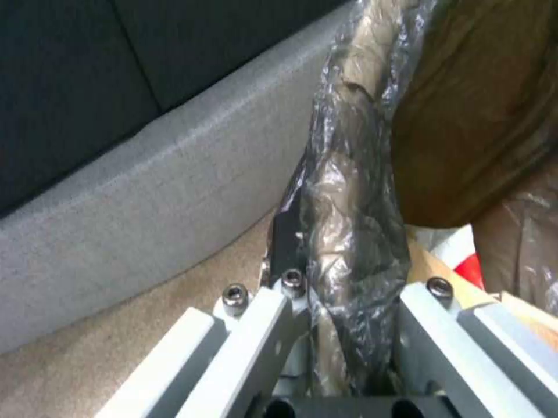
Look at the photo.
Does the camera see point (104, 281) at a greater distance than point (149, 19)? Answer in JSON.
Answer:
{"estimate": true}
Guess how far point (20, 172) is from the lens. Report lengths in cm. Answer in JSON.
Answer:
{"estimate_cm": 27.1}
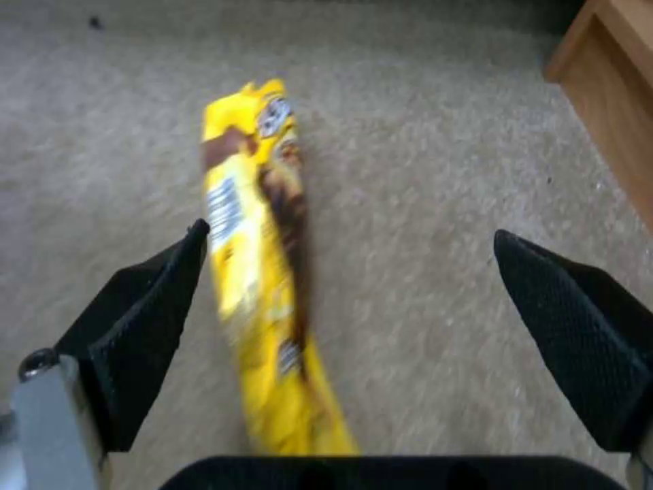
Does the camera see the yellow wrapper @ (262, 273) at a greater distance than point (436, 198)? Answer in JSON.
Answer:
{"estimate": false}
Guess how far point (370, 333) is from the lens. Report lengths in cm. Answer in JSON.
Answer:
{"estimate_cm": 20.1}
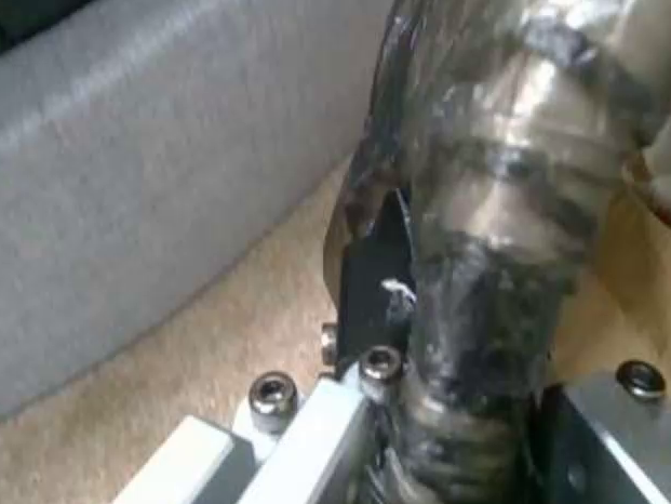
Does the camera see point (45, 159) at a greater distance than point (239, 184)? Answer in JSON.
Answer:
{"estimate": false}
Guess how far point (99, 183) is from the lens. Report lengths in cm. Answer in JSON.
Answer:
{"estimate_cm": 30.4}
